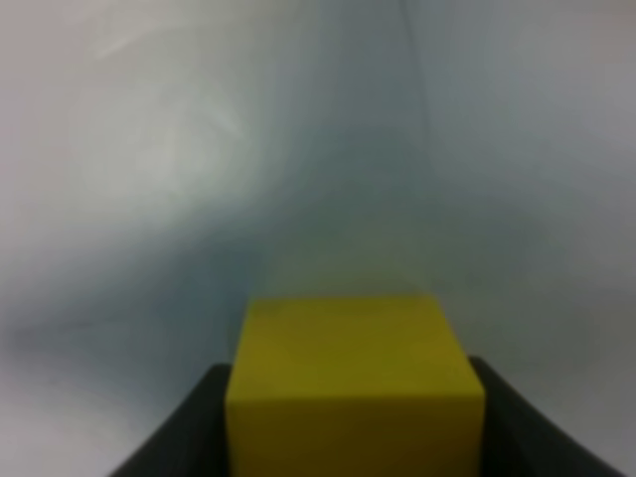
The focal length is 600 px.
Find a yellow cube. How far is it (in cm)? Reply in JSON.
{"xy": [350, 387], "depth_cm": 9.4}
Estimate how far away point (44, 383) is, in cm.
13.2
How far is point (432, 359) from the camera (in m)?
0.102
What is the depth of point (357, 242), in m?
0.126
